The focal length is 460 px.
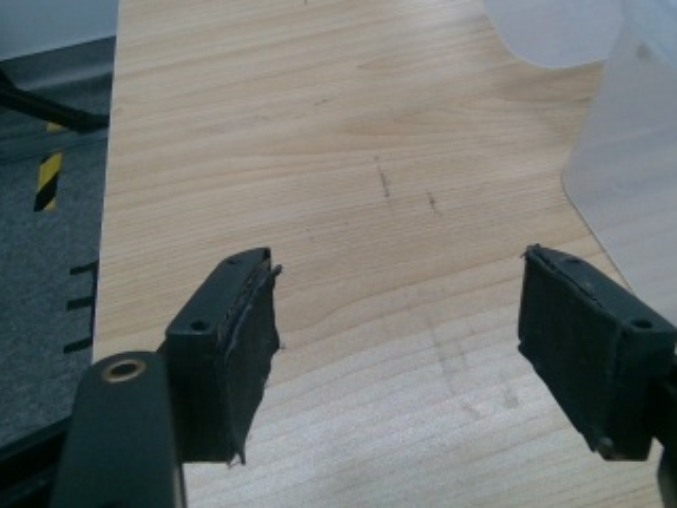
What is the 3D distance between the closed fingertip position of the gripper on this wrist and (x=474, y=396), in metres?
0.092

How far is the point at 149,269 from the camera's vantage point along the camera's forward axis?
0.227m

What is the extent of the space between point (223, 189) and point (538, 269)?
192 mm

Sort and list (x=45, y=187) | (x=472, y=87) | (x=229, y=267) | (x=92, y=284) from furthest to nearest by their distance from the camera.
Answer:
(x=45, y=187)
(x=92, y=284)
(x=472, y=87)
(x=229, y=267)

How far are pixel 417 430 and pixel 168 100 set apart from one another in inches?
9.74

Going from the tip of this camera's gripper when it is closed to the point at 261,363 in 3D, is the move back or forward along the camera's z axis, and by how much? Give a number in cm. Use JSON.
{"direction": "back", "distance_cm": 2.2}

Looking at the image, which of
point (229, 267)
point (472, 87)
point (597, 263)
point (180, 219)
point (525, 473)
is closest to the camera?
point (229, 267)

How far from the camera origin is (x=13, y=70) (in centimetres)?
127.7

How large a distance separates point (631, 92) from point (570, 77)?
0.120 meters

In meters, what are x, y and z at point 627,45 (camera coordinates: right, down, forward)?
(0.104, -0.075, 0.161)

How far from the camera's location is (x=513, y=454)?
16.7 cm

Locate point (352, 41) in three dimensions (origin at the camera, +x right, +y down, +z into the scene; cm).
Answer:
(0.9, -14.4, 31.1)

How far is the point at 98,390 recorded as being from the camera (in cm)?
6.4

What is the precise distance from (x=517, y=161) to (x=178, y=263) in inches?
7.15

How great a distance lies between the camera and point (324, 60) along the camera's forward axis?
303 millimetres

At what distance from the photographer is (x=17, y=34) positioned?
123.0 centimetres

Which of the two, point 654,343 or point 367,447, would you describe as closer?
point 654,343

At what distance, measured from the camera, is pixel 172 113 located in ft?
0.946

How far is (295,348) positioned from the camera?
198mm

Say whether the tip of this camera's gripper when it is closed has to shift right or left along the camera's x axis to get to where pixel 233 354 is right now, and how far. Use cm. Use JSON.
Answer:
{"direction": "left", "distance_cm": 3.0}

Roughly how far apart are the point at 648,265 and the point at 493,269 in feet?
0.199

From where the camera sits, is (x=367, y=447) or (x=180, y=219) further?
(x=180, y=219)

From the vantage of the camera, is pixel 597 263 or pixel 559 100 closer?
pixel 597 263

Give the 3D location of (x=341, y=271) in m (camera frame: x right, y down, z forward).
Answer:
(0.002, 0.008, 0.216)

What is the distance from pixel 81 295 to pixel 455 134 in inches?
34.98

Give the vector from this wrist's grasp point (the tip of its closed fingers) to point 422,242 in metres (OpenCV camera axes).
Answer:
(0.027, -0.013, 0.107)

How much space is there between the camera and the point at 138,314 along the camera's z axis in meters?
0.214
